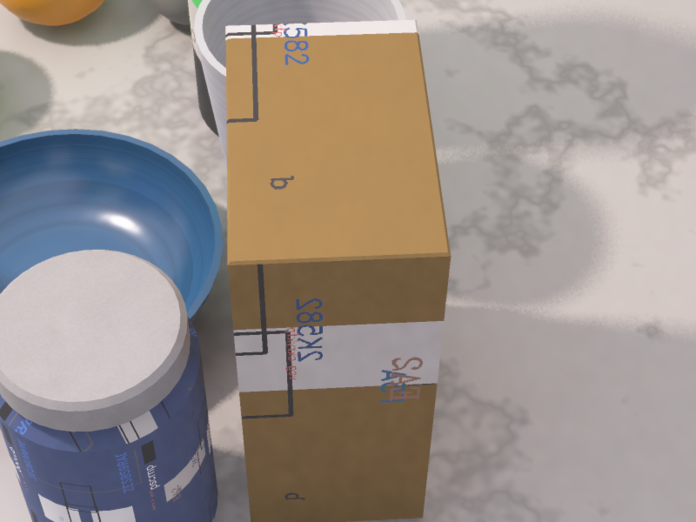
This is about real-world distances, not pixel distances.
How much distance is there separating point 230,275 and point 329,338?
0.141 feet

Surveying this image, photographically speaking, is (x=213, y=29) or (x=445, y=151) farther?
(x=445, y=151)

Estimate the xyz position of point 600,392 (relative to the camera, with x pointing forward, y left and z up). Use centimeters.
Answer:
(54.0, -10.1, -5.2)

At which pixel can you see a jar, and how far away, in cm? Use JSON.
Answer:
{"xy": [104, 393], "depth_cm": 40.0}

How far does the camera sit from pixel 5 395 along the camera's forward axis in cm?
40.9

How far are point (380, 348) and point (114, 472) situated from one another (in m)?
0.09

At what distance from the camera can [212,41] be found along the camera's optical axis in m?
0.53

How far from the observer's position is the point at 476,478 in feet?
1.69

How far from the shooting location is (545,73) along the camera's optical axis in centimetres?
65.9

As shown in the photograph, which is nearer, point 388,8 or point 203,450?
point 203,450

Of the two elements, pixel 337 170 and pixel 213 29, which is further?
pixel 213 29

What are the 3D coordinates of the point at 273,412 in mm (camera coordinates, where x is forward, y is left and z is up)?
(443, 24, -49)

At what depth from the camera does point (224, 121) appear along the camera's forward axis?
519mm

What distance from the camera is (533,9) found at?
0.69 m

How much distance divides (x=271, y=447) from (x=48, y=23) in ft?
0.97

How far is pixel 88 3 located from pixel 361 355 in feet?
1.01

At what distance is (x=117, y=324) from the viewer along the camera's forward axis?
416 mm

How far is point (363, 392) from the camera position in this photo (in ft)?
1.43
